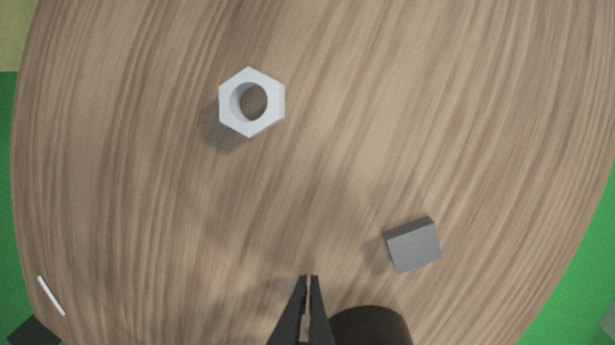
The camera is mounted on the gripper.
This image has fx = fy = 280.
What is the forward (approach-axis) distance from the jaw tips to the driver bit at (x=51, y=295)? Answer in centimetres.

Roughly 1.4 centimetres.

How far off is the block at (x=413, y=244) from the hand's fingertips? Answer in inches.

My estimate: 2.6 inches.

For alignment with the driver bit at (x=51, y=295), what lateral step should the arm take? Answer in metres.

Just about 0.299 metres left.

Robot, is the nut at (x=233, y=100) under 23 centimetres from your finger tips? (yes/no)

yes

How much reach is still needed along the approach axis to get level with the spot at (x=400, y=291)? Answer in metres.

Approximately 0.012 metres.

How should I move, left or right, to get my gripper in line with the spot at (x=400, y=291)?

From what I can see, right.

